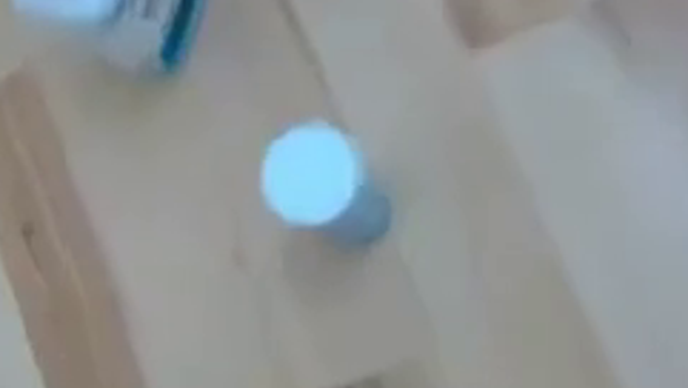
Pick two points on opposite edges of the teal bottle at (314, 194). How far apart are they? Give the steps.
Real size ≈ 2.5 cm
Endpoints: (277, 217), (363, 165)
Size in the image = √((363 − 277)² + (217 − 165)²) = 100 px
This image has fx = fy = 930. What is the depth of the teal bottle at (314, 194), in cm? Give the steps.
Distance from the camera = focal length × real size ÷ size in the image = 930 × 2.5 ÷ 100 = 23.2 cm
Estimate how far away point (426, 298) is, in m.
0.286
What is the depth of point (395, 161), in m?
0.293
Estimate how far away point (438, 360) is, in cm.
28.4
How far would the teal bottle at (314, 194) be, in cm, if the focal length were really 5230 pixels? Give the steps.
Distance from the camera = focal length × real size ÷ size in the image = 5230 × 2.5 ÷ 100 = 130.8 cm
